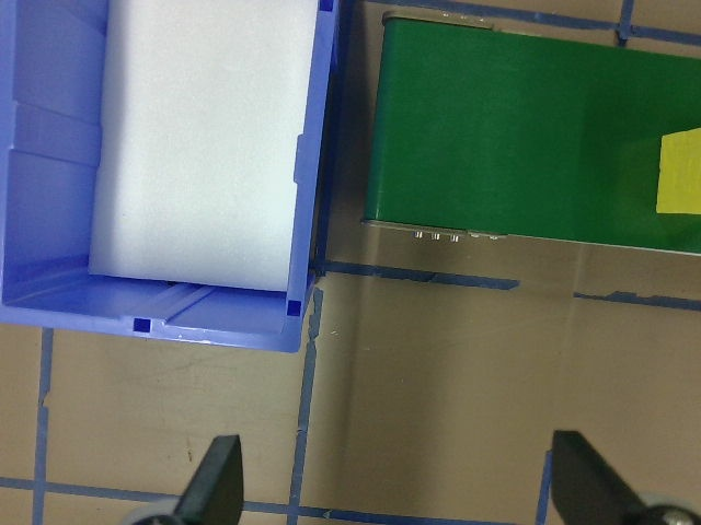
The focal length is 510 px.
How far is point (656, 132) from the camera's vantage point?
15.13 inches

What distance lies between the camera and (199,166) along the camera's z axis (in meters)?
0.418

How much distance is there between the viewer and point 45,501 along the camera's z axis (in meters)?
0.483

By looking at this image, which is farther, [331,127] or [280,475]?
[280,475]

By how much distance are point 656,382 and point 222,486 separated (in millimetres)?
483

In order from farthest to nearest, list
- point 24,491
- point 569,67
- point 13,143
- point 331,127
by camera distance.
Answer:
point 24,491, point 331,127, point 569,67, point 13,143

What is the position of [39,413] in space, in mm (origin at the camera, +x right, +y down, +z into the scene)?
(-295, 142, 474)

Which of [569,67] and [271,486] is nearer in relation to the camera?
[569,67]

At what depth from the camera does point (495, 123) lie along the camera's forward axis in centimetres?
38.2

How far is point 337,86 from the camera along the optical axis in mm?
445

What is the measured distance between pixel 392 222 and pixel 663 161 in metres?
0.211

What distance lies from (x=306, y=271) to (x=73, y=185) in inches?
8.00

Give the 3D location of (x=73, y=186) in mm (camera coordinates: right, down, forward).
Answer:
(-214, -59, 386)

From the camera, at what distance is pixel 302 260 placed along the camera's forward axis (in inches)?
12.74

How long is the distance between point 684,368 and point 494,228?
0.842 feet

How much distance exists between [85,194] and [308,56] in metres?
0.210

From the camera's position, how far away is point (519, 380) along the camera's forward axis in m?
0.477

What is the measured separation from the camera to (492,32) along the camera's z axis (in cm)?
37.3

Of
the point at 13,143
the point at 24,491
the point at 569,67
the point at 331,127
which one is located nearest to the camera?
the point at 13,143

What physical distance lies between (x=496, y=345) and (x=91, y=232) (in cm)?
36.9

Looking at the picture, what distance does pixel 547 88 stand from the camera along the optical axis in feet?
1.245

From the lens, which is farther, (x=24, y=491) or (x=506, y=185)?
(x=24, y=491)

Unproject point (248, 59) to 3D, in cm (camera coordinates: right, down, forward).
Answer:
(-8.7, -16.6, 41.1)
